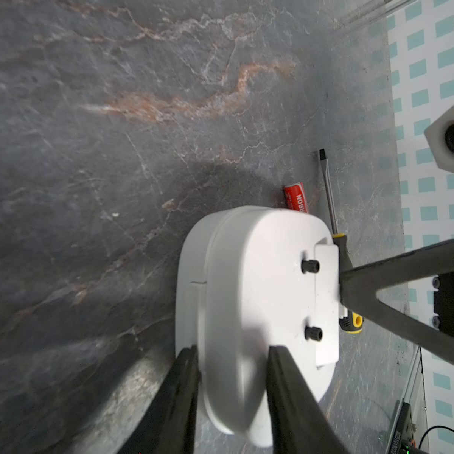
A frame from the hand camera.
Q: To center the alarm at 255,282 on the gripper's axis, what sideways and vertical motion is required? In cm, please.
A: Move 1.0 centimeters to the right and 2.5 centimeters up.
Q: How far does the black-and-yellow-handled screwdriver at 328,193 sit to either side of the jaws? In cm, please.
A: About 9.2 centimeters to the right, I think.
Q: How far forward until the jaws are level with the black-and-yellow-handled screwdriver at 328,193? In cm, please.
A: The black-and-yellow-handled screwdriver at 328,193: 15.8 centimeters.
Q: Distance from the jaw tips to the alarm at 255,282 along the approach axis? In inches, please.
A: Approx. 0.5 inches.
